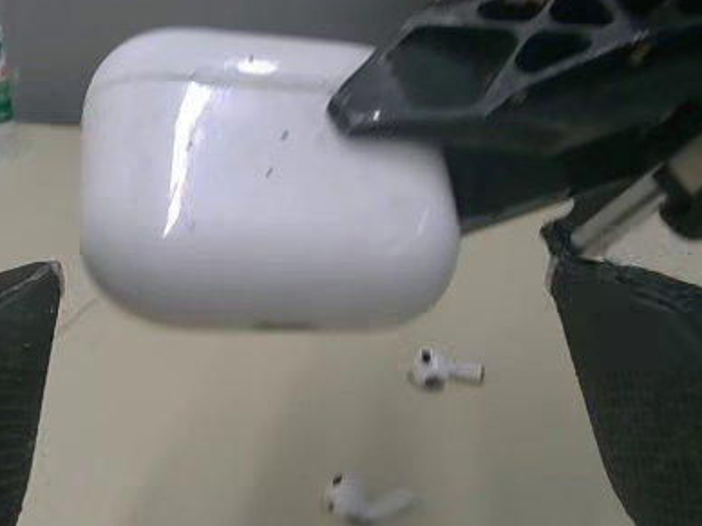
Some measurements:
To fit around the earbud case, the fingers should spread 49 millimetres.
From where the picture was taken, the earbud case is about 92 millimetres away.
